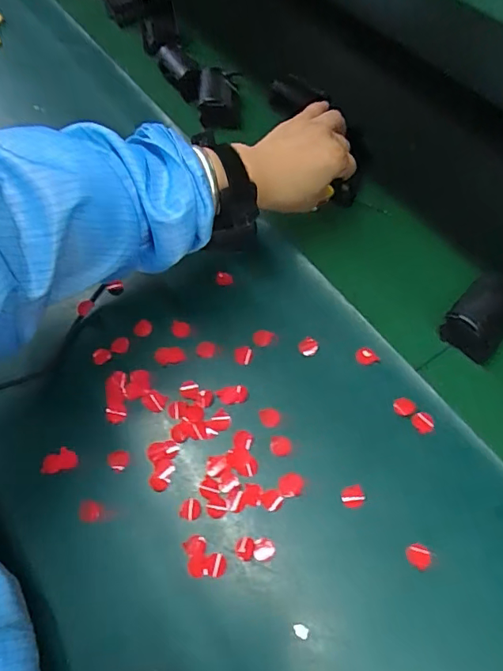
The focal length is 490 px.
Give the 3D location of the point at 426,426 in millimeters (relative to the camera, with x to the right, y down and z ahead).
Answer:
(142, 73, 393)

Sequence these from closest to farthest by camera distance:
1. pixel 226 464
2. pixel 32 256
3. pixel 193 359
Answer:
pixel 32 256, pixel 226 464, pixel 193 359

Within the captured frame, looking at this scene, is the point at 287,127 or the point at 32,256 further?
the point at 287,127

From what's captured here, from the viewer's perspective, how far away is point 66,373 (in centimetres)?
43.1

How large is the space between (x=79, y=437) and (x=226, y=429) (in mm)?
123

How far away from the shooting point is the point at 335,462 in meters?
0.389

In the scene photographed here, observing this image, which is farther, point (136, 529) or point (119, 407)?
point (119, 407)

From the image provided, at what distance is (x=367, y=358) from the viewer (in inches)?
16.76

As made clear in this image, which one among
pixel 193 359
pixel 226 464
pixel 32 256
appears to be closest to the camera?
pixel 32 256

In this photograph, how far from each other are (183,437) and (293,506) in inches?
4.10

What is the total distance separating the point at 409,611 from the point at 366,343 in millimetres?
208

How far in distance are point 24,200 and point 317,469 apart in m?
0.285

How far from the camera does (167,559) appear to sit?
355mm

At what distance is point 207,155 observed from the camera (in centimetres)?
41.5

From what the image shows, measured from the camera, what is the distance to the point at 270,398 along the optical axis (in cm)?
41.1

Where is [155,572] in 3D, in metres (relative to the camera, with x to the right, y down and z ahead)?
(-0.069, 0.171, 0.351)

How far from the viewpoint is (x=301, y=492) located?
0.377m

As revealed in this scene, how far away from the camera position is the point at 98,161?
0.347 meters

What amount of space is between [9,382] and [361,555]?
0.319 metres

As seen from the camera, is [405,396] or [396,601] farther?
[405,396]

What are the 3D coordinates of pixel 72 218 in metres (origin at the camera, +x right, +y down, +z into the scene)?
(-0.118, -0.077, 0.321)

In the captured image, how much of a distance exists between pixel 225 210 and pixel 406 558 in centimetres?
30.5

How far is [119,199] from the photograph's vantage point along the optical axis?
0.341 meters
